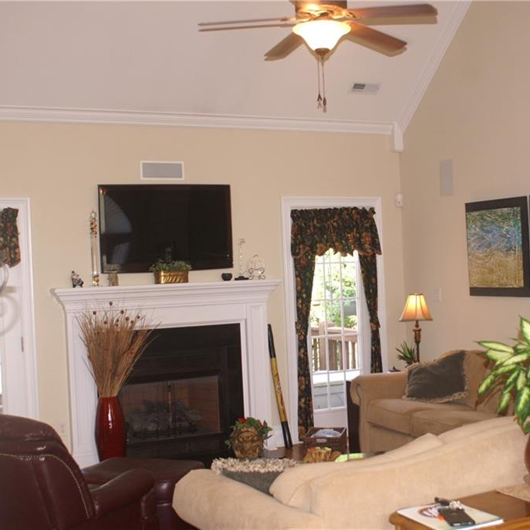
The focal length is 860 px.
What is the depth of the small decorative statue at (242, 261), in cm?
712.6
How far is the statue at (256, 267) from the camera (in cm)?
719.9
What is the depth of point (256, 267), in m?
7.154
